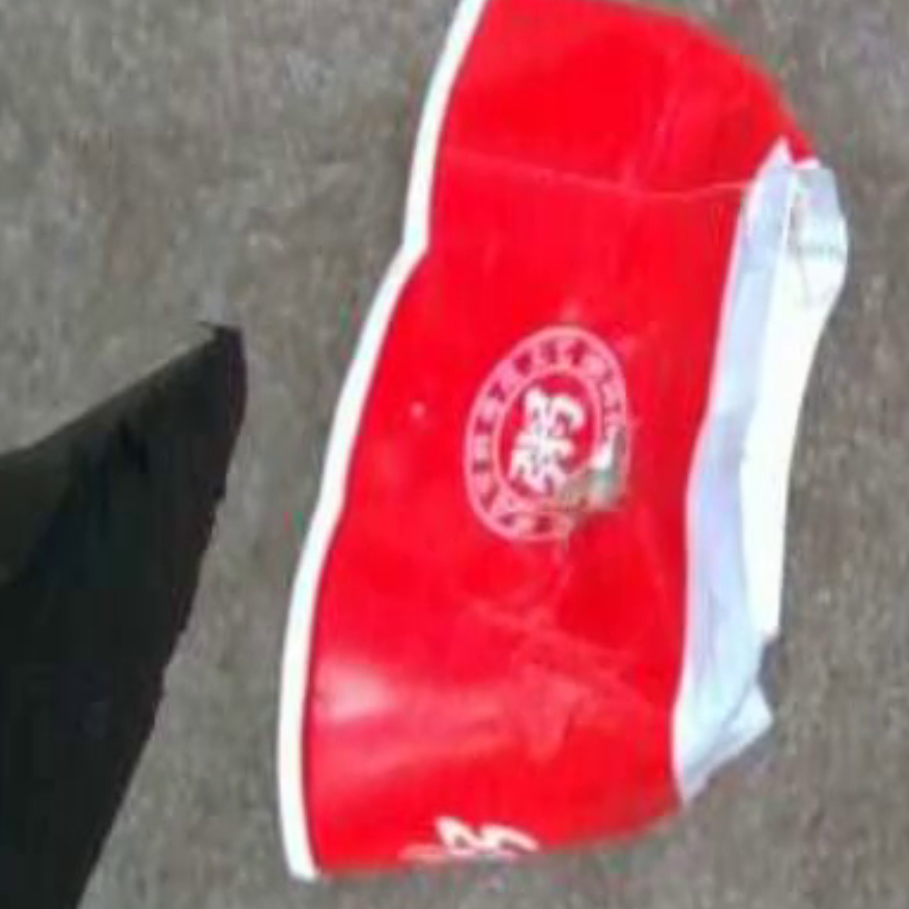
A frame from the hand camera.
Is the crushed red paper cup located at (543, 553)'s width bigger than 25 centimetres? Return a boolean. false
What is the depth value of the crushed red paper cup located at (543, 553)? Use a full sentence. The camera is separated from the crushed red paper cup located at (543, 553) by 0.238 metres.
